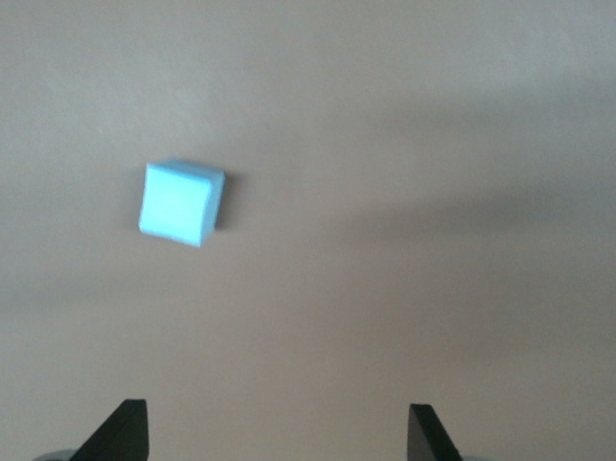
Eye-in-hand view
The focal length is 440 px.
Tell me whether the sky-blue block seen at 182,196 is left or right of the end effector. Easy: left.
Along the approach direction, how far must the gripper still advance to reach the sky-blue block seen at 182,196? Looks like 24.3 cm.
